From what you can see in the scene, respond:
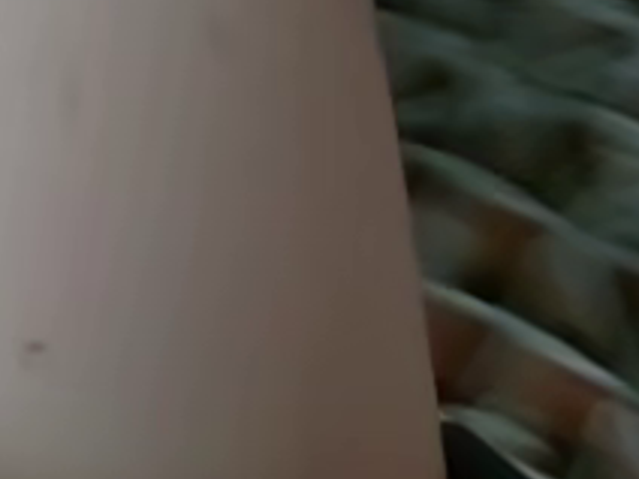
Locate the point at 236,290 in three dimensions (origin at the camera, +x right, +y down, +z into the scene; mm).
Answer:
(-6, 4, 74)

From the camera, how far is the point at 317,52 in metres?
0.091

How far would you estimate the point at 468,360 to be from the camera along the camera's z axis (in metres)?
0.342

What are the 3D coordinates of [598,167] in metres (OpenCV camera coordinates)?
(0.087, -0.024, 0.341)

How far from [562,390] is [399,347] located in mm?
259

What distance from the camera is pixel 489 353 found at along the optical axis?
340mm

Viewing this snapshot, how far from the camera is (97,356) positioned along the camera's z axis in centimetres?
6.8

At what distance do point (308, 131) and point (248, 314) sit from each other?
0.019m

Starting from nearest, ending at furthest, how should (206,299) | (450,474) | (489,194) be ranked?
(206,299), (450,474), (489,194)

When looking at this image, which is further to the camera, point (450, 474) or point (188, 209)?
point (450, 474)

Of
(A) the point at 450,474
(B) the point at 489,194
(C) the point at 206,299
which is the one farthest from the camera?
(B) the point at 489,194

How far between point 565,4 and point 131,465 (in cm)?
31.5

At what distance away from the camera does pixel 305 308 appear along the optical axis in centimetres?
7.7

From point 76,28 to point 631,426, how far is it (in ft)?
0.917

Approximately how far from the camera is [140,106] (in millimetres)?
76

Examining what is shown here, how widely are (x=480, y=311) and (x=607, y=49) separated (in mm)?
96

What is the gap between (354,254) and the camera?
0.275 feet

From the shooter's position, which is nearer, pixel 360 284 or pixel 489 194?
pixel 360 284

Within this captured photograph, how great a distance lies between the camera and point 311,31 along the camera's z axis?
3.61 inches

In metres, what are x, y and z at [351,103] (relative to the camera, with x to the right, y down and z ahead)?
(0.003, -0.013, 0.092)

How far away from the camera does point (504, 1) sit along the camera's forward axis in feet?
1.159

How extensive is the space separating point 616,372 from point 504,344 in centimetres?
3.2
